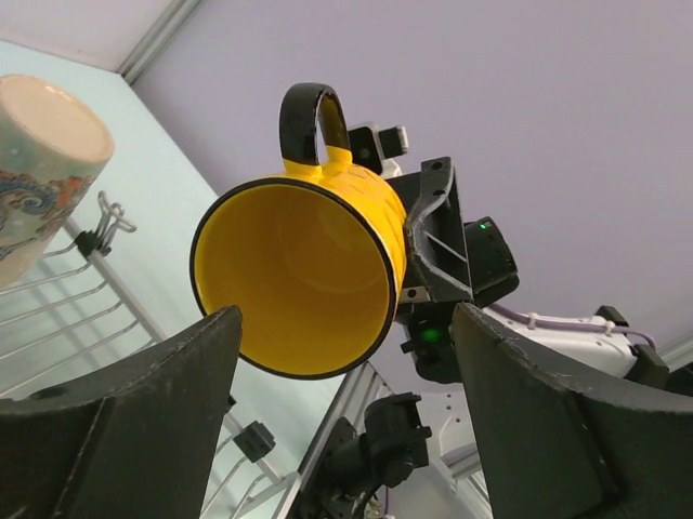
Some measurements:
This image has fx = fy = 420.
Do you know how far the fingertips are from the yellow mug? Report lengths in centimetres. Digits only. 7.7
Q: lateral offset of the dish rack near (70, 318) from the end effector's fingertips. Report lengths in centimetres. 26.5 to the left
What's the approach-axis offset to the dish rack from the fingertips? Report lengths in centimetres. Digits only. 13.3
